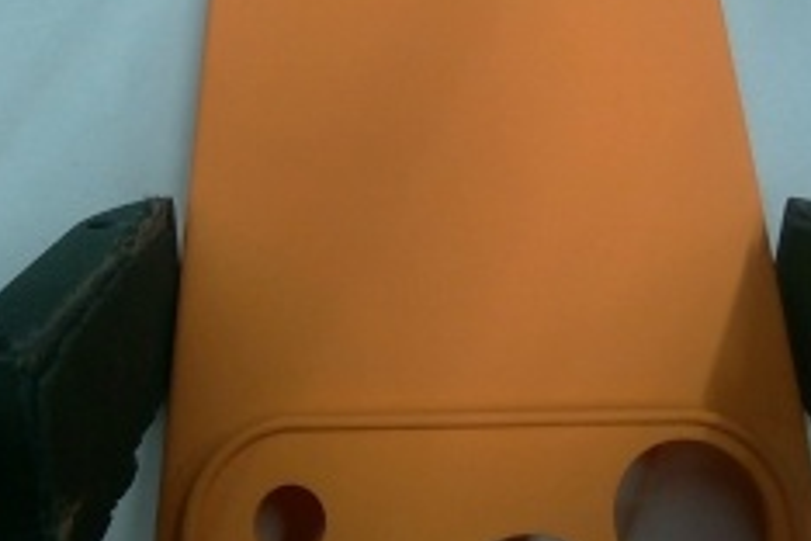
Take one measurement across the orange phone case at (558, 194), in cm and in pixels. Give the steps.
True size ≈ 6.6 cm
Opposite edges: (192, 194), (757, 194)
Size in the image = 757 − 192 = 565 px
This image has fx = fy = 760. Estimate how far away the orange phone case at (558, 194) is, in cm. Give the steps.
Distance from the camera = focal length × true size / size in the image = 760 × 6.6 / 565 = 8.9 cm
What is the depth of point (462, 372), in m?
0.08
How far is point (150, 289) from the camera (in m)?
0.08
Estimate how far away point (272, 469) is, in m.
0.07
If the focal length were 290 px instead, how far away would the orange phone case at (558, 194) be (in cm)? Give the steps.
Distance from the camera = focal length × true size / size in the image = 290 × 6.6 / 565 = 3.4 cm
